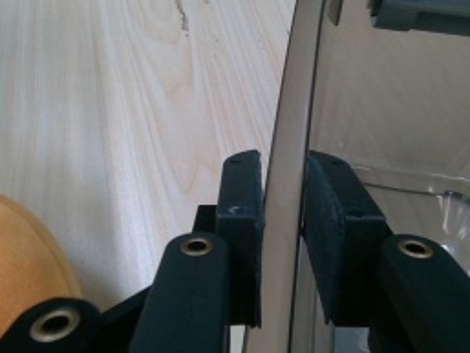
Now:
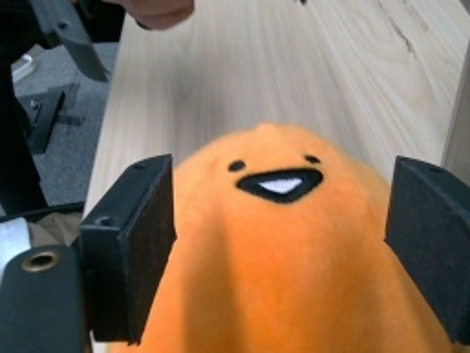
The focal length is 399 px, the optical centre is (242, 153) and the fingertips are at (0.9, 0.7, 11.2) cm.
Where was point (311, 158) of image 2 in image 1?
out of view
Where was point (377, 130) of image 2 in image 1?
[126, 123]
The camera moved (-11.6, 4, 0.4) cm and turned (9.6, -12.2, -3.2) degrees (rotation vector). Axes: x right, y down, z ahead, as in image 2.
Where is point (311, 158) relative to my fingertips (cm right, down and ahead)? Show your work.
Match in image 1: out of view, so can't triangulate
Depth ≈ 13.7 cm
Right of the camera = (x − centre x) × depth / focal length = (311 − 242) × 13.7 / 399 = 2.4 cm
Down from the camera = (y − centre y) × depth / focal length = (158 − 153) × 13.7 / 399 = 0.2 cm
Offset = (right, down, depth) − fingertips = (2.4, 0.2, 13.7) − (0.9, 0.7, 11.2) = (1.5, -0.5, 2.5) cm
Is that point where the fingertips would close? no
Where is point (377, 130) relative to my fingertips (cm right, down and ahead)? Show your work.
Match in image 1: (126, 123)
Lens distortion: small
With the camera's turn undone = (126, 123) rotated by (-9.6, 12.2, 3.2) degrees = (214, 186)
Shift in x = 214 − 377 = -163 px
Pixels from centre = 214 − 242 = -28 px
Depth = (focal length × move right − pixels from centre × move ahead) / shift = (399 × (-11.6) − (-28) × 0.4) / (-163) = (-4628.4 − (-11.2)) / (-163) = -4617.2 / (-163) = 28.3 cm
Right of the camera = (x − centre x) × depth / focal length = (377 − 242) × 28.3 / 399 = 9.6 cm
Down from the camera = (y − centre y) × depth / focal length = (130 − 153) × 28.3 / 399 = -1.6 cm
Offset = (right, down, depth) − fingertips = (9.6, -1.6, 28.3) − (0.9, 0.7, 11.2) = (8.7, -2.3, 17.1) cm
Is that point where the fingertips would close? no
